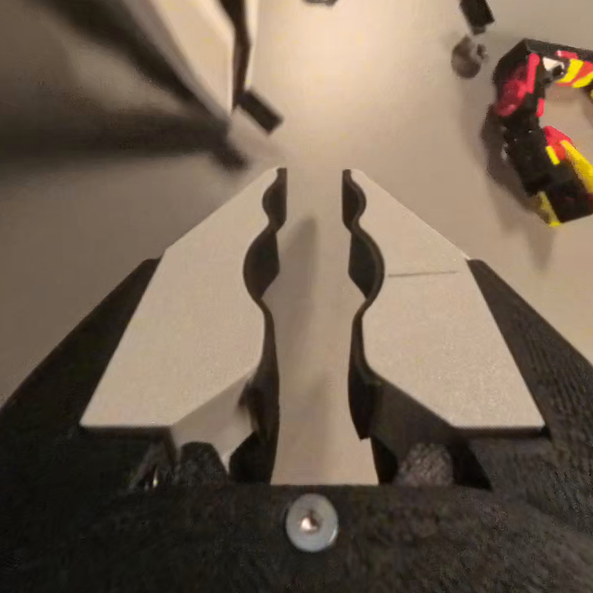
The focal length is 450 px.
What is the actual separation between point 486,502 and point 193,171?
5.10 inches

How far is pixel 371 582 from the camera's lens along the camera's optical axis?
52 mm

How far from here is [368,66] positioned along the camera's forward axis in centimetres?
16.9

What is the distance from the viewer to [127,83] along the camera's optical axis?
14.3 cm

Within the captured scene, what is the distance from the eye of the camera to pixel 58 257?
14.0 centimetres

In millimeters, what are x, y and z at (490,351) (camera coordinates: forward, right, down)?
(77, 33, 8)

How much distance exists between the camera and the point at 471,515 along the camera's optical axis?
56 mm

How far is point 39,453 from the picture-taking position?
6.8 centimetres

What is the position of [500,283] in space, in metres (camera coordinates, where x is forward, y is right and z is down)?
(0.089, 0.041, -0.004)

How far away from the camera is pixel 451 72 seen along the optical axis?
18.1 cm

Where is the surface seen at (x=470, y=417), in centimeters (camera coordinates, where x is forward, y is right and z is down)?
(6.8, 2.5, 1.6)

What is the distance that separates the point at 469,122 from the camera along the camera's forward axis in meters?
0.18

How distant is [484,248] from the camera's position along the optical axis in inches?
7.28
